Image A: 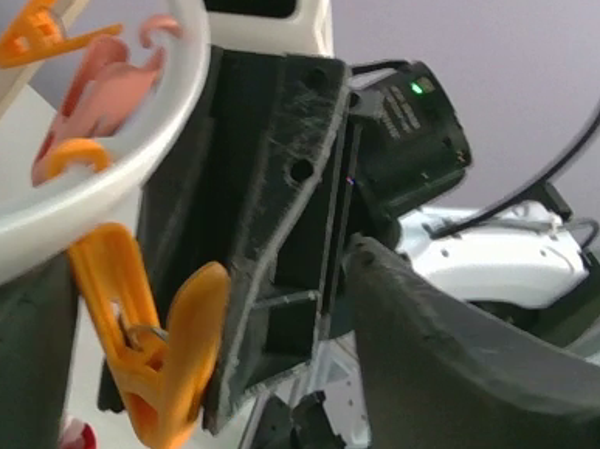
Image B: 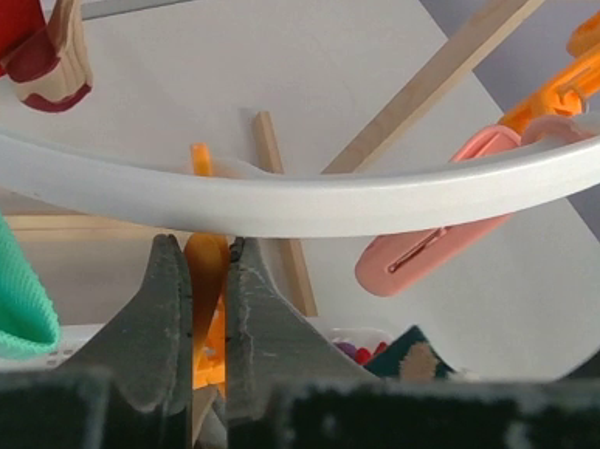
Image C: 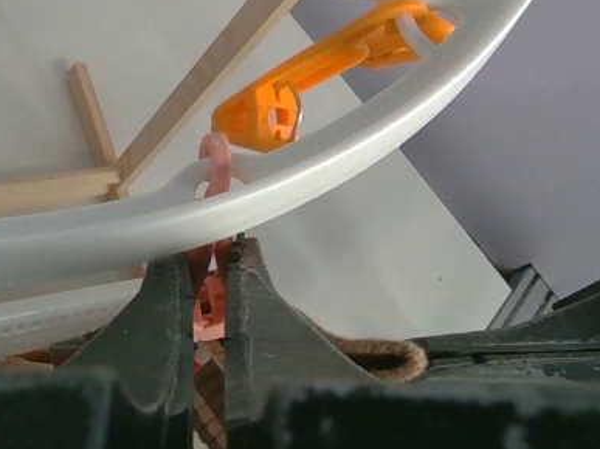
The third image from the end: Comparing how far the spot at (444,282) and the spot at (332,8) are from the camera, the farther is the spot at (332,8).
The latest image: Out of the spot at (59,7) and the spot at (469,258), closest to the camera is the spot at (59,7).
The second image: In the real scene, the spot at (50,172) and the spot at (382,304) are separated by 0.62m, point to point.
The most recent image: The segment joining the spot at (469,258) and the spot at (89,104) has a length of 0.54m.
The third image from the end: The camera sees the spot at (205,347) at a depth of 0.15m.
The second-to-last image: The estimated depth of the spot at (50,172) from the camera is 0.13m.
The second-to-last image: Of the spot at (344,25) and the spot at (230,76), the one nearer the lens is the spot at (230,76).
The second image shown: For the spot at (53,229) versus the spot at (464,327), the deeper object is the spot at (464,327).
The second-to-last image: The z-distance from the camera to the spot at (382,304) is 0.72m.
